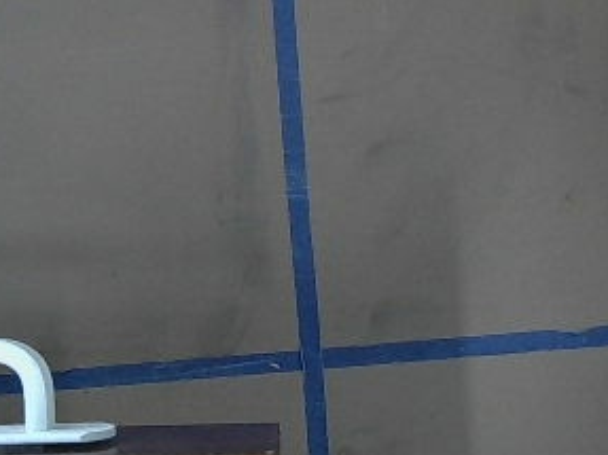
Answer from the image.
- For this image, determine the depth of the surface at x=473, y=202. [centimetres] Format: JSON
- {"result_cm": 46.3}
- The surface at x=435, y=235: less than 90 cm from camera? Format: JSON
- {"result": true}
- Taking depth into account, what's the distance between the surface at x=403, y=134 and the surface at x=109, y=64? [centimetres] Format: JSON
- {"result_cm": 13.9}
